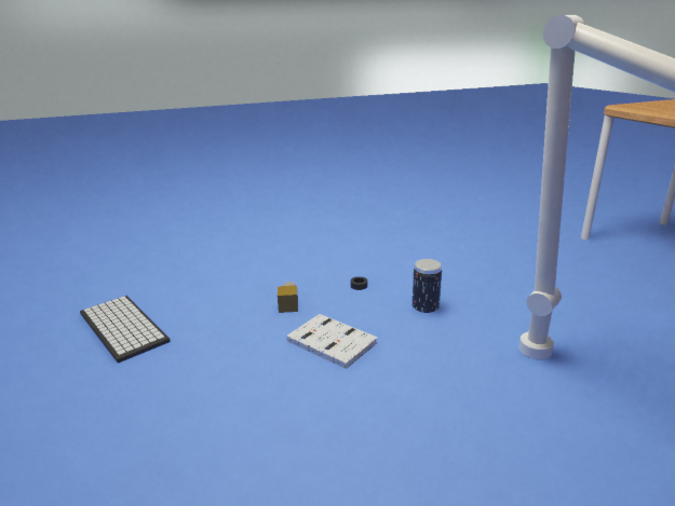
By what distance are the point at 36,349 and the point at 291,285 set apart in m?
0.663

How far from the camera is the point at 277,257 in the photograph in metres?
1.690

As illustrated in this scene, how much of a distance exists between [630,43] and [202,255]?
1362 mm

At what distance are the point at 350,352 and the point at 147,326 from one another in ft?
1.767

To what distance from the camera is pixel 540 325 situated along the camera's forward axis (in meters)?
1.113

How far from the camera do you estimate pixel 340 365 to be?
113.1 cm

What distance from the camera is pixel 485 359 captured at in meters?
1.142

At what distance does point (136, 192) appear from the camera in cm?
242.6

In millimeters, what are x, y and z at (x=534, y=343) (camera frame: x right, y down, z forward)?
(454, 209, 1136)

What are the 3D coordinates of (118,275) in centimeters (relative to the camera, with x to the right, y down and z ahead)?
(-70.6, 7.3, 159.0)

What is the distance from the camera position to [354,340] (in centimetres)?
119.8

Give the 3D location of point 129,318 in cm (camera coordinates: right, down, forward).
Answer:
(-55.5, 17.6, 131.4)

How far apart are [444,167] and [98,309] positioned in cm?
194.3

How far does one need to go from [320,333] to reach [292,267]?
43.4 centimetres

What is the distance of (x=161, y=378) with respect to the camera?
1110 millimetres

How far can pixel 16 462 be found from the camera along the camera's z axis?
0.899 m

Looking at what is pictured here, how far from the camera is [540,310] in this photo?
1090 mm
